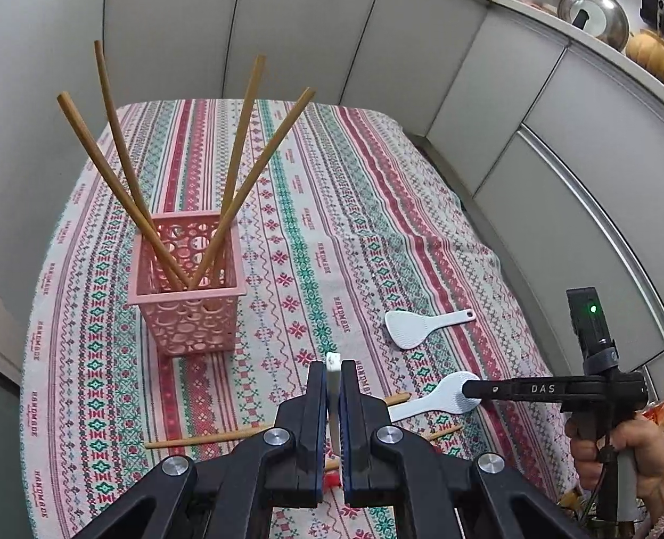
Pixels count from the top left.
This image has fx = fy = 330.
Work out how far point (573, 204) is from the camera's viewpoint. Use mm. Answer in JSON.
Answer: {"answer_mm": 667}
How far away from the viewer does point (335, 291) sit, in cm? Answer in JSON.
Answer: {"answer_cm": 34.4}
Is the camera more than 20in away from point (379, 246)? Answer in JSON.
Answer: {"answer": false}
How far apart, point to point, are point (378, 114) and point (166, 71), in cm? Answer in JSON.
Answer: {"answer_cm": 67.1}
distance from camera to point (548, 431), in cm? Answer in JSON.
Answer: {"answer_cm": 30.2}
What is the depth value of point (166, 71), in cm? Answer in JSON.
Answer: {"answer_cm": 77.7}
